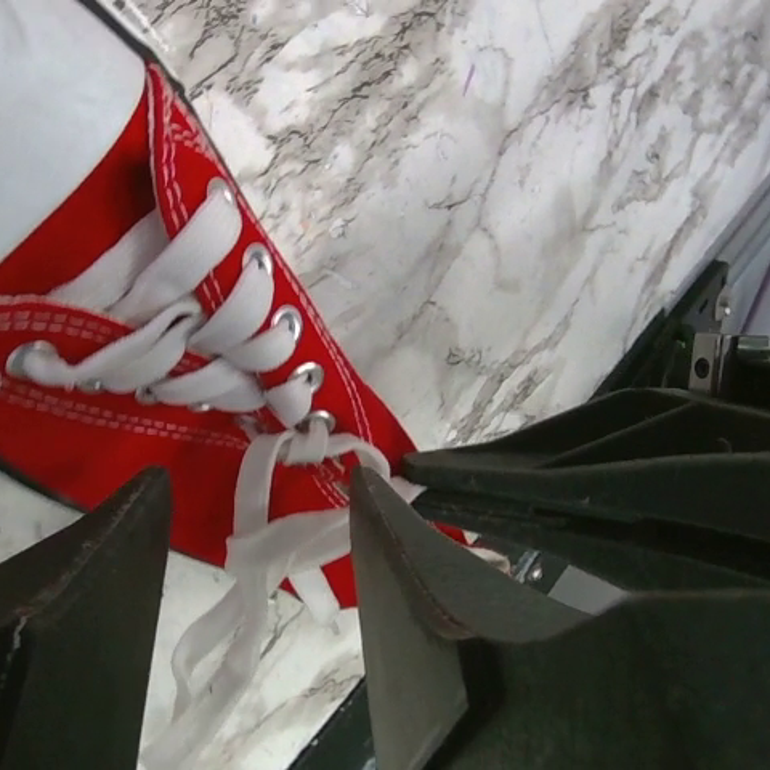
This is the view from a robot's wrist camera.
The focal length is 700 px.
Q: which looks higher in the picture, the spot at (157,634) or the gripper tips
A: The gripper tips
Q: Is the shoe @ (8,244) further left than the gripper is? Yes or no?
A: Yes
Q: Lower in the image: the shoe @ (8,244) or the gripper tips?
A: The gripper tips
